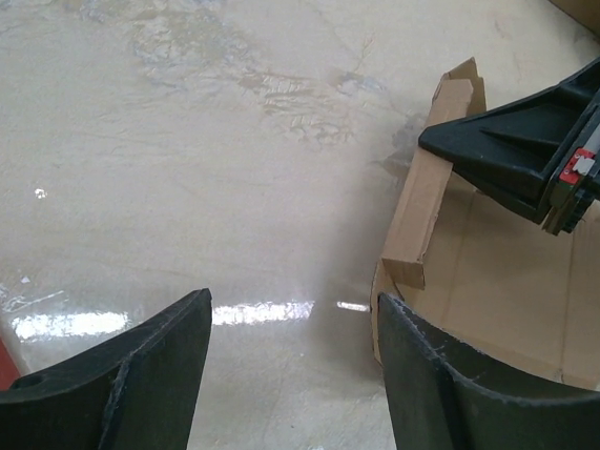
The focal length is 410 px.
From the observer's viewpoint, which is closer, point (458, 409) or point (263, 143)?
point (458, 409)

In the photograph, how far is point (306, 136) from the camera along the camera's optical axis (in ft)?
1.02

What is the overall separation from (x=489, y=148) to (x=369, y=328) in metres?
0.13

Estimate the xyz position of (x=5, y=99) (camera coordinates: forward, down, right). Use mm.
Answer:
(263, -78, -184)

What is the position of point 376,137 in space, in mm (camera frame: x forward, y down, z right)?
(329, -71, 62)

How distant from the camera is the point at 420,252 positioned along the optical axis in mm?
222

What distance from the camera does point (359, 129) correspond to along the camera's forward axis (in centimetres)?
32.8

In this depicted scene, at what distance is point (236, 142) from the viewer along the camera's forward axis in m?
0.29

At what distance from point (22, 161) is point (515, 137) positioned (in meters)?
0.29

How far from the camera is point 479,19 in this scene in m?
0.42

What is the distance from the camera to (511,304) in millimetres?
293

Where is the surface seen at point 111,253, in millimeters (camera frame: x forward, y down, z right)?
(245, 17, -111)

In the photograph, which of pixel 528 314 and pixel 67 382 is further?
pixel 528 314

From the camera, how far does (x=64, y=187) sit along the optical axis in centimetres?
25.2

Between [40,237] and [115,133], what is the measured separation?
8.1 centimetres

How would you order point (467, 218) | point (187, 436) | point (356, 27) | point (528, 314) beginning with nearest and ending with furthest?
point (187, 436)
point (528, 314)
point (467, 218)
point (356, 27)

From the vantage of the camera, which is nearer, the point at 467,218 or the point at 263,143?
the point at 263,143

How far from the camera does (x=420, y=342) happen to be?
0.10 meters

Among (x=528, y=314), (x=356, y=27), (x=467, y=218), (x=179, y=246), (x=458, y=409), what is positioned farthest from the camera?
(x=356, y=27)

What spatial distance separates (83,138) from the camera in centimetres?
26.6

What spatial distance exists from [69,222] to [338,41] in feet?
0.84

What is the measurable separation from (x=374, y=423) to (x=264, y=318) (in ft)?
0.31
